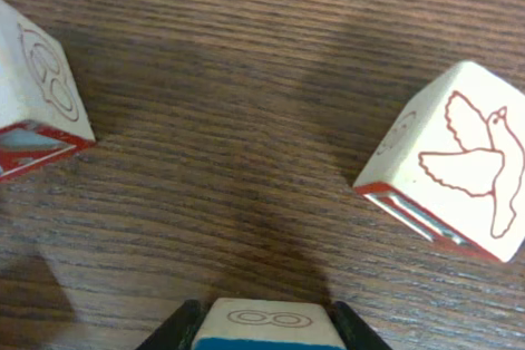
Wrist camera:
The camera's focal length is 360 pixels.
What is the distance that the fingertips are from the bird cube located at [473, 161]? No need to be exact. Reply in plain English. Answer: 6 centimeters in a straight line.
